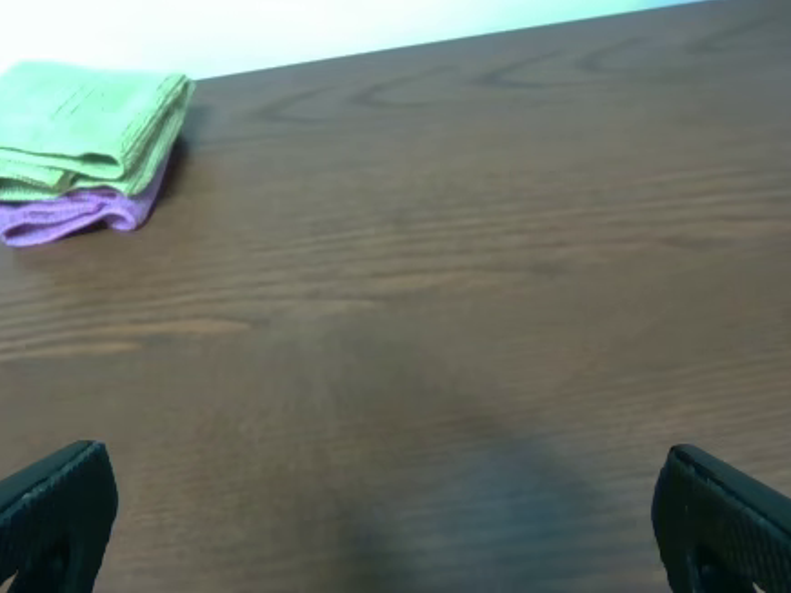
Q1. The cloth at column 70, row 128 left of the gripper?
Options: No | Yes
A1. Yes

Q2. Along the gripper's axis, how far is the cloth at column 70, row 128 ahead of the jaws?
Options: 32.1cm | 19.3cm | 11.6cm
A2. 32.1cm

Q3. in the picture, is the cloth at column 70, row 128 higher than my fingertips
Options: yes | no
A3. yes

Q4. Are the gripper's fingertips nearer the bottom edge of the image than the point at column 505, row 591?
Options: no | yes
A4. no

